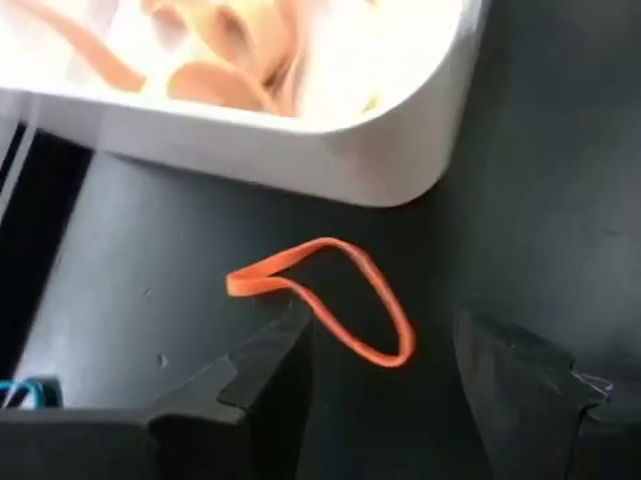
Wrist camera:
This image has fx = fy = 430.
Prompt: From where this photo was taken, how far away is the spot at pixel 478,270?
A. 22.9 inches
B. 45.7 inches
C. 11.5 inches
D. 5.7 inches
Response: D

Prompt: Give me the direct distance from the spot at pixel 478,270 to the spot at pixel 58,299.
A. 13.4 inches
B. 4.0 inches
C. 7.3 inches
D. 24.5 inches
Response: C

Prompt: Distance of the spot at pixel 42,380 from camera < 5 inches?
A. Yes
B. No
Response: B

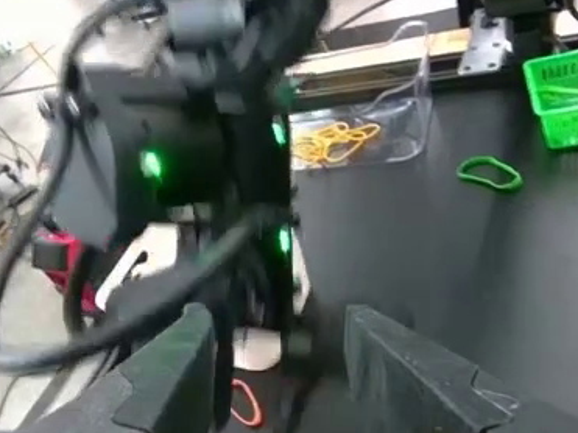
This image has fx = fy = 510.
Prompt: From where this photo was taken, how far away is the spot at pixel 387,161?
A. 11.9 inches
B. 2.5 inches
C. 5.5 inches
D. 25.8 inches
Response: D

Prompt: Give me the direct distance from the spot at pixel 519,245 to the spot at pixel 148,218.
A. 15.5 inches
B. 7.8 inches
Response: A

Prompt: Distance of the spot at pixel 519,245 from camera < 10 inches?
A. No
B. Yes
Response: A

